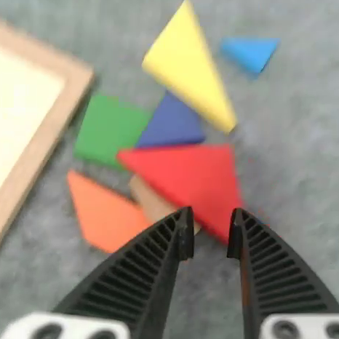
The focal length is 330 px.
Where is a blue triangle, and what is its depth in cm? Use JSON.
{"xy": [250, 52], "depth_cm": 23.6}
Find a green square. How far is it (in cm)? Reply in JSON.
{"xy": [110, 129], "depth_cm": 18.5}
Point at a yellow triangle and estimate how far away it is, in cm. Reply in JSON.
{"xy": [190, 68], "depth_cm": 21.1}
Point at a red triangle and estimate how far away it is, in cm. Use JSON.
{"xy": [194, 177], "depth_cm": 18.8}
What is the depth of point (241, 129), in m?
0.222
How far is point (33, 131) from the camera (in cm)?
17.4
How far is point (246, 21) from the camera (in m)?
0.257
